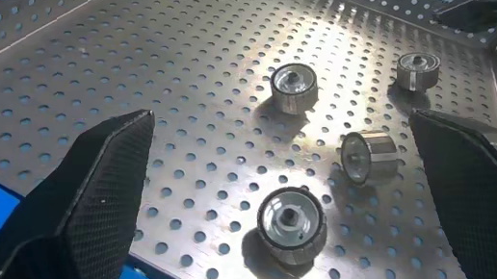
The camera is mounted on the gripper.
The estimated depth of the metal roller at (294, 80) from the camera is 277 mm.
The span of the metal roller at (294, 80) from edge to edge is 32 mm.
